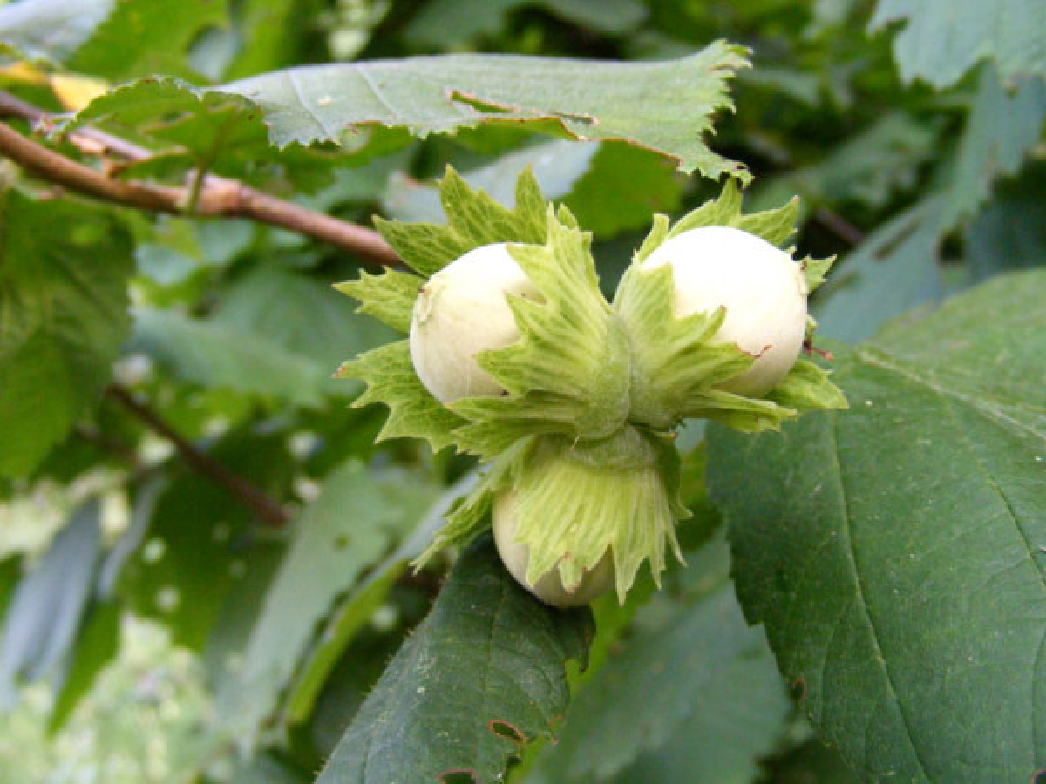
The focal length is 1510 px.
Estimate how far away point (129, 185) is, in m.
0.209
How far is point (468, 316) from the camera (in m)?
0.144
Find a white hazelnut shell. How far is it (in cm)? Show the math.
Position in the image: (743, 297)
Edge pixels: (689, 230), (792, 364)
Apparent size = sqrt((792 - 689)^2 + (364 - 230)^2) = 169 px
Physical size: about 1.6 cm
Distance from the camera = focal length * physical size / apparent size = 1510 * 1.6 / 169 = 14.3 cm
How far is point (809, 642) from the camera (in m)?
0.156
